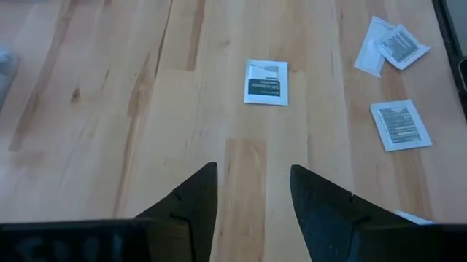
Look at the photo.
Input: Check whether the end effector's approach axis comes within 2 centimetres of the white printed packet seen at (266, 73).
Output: No
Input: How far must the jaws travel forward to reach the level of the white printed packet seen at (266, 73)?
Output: ~0.188 metres
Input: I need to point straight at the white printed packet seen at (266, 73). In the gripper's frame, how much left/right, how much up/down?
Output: 0.026 metres to the right, 0.026 metres up
